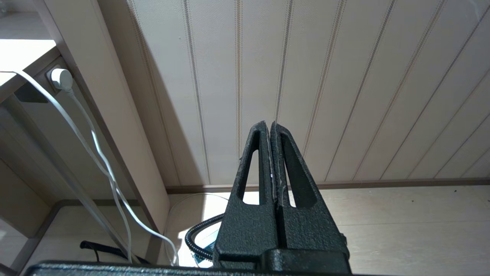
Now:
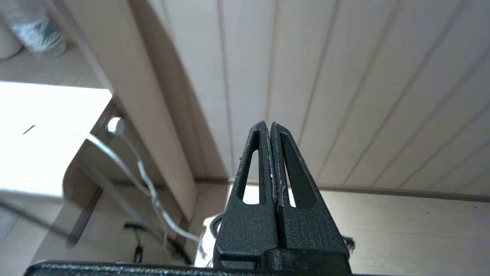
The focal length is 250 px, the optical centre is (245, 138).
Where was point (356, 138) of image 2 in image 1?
[332, 117]
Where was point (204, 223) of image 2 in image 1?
[179, 236]
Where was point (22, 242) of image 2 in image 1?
out of view
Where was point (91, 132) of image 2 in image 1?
[25, 71]
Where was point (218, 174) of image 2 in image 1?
[193, 180]
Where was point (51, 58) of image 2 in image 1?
out of view
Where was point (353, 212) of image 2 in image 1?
[340, 208]
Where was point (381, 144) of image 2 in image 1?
[357, 122]
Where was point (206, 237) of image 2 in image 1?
[182, 249]
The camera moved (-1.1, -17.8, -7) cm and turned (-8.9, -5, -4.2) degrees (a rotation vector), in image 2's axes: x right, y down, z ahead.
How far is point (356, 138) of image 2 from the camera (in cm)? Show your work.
Match in image 1: (332, 117)
Lens distortion: small
With the camera's turn undone = (332, 117) rotated by (8.9, 5, 4.2) degrees = (363, 83)
Shift in y = 83 - 138 = -55 px
Pixels from centre = 83 - 138 = -55 px
Depth = (focal length * move down - pixels from centre * move ahead) / shift = (250 * (-17.8) - (-55) * (-7)) / (-55) = (-4450 - 385) / (-55) = -4835 / (-55) = 87.9 cm
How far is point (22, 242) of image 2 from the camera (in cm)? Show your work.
Match in image 1: out of view, so can't triangulate
Depth ≈ 121.2 cm
